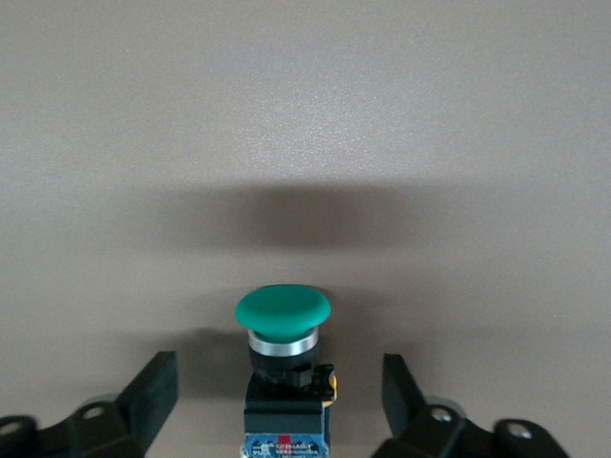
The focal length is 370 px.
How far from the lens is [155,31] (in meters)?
0.156

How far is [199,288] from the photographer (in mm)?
172

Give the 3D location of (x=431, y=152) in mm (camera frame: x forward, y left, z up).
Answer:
(157, -53, 33)

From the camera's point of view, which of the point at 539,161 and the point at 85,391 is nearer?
the point at 539,161

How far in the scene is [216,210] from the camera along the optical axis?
0.544 ft

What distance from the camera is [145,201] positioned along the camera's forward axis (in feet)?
0.548

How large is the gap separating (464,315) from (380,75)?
4.40 inches

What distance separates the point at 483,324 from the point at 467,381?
2.8 centimetres

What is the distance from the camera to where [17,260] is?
175 millimetres

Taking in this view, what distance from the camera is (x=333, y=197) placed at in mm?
162

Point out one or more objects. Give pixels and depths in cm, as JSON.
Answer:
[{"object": "button", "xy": [283, 366], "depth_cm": 14.5}]

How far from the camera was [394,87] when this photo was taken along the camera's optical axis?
15.4 cm

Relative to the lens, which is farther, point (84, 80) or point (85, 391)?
point (85, 391)

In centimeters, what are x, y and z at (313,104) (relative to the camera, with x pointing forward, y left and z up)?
(15.7, -0.2, 5.4)

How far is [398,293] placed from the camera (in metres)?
0.167

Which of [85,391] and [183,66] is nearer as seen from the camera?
[183,66]

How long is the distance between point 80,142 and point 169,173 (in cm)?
4.3

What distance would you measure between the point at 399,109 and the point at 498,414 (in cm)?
14.8
